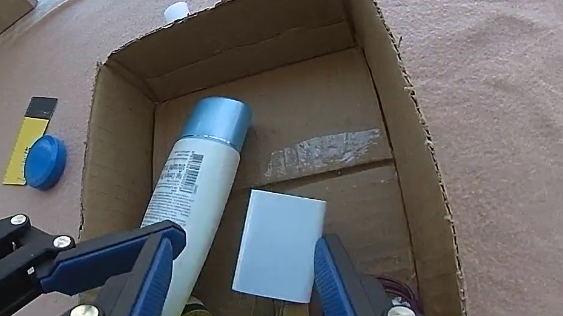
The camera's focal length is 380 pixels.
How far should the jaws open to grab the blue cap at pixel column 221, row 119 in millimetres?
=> 34 mm
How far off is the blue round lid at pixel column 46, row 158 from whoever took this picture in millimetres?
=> 293 mm
